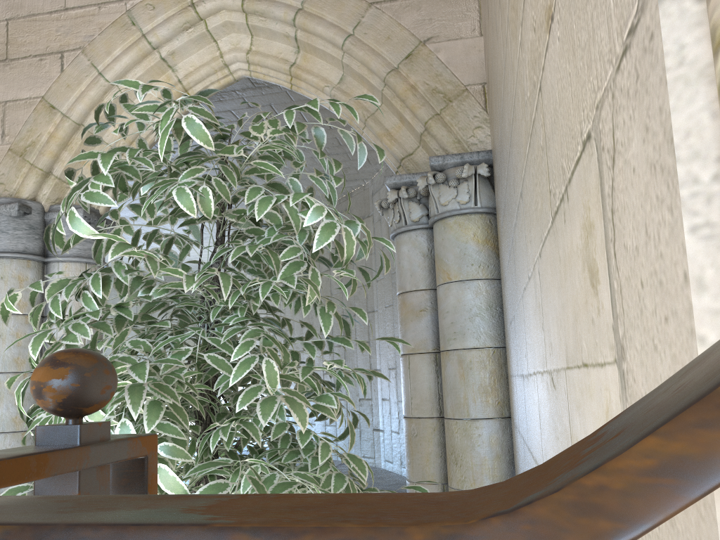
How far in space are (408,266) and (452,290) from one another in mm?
260

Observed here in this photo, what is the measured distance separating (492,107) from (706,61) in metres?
1.72

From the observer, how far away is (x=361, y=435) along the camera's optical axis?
7.43 metres

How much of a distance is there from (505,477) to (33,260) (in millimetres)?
2038

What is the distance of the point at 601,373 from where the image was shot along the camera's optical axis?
14.8 inches

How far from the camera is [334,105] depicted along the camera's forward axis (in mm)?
1158

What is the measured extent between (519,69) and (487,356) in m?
1.37

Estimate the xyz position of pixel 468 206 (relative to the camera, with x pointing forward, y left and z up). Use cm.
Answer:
(213, -37, 32)

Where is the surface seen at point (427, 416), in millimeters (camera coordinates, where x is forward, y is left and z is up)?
(2236, -244, -422)

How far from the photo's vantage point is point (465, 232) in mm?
2131

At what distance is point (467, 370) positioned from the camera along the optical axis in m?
2.08

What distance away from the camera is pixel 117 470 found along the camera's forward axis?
0.39 meters

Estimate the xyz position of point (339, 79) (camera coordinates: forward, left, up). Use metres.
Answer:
(2.53, 0.08, 0.89)

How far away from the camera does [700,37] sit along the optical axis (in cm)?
21

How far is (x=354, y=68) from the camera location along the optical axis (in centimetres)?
243

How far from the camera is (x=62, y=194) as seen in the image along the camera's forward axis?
8.83ft

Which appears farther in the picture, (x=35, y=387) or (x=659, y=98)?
(x=35, y=387)

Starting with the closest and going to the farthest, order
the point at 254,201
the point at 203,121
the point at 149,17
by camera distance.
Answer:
1. the point at 203,121
2. the point at 254,201
3. the point at 149,17

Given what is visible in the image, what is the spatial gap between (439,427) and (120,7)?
2.14 meters

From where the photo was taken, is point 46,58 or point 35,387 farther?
point 46,58

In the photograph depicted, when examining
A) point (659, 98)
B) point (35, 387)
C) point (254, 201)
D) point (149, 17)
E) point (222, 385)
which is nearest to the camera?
point (659, 98)

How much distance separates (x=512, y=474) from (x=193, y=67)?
6.85ft

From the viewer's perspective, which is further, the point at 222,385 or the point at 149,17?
the point at 149,17
